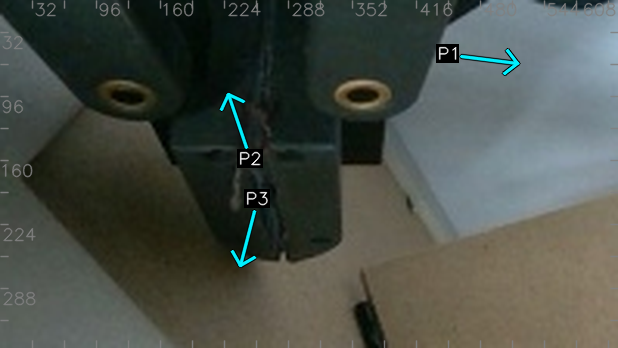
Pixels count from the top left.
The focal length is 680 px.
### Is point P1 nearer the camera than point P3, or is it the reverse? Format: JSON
{"result": "point P3"}

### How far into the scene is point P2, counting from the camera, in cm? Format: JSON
{"result_cm": 8.5}

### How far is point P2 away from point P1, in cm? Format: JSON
{"result_cm": 15.6}

